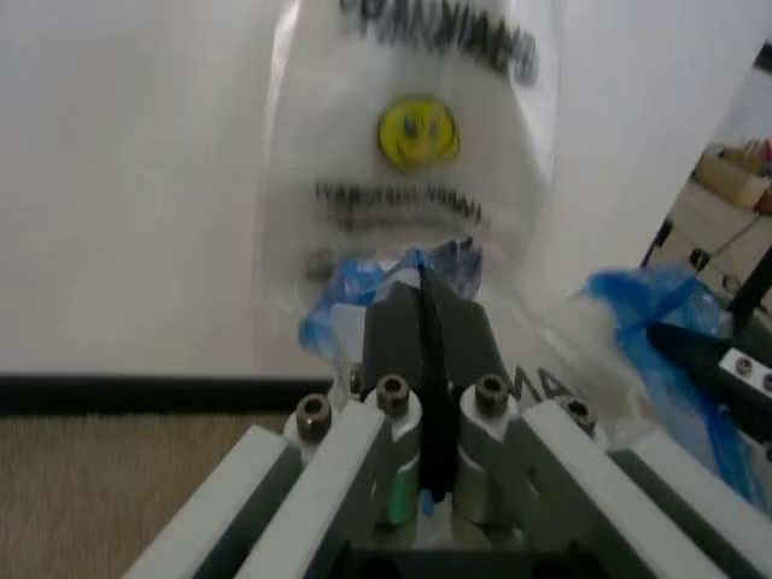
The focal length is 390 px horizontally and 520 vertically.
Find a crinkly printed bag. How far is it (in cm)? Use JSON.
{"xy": [411, 111], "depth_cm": 40.0}
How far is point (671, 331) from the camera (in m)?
0.20
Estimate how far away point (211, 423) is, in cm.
54.6
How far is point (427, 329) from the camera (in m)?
0.11
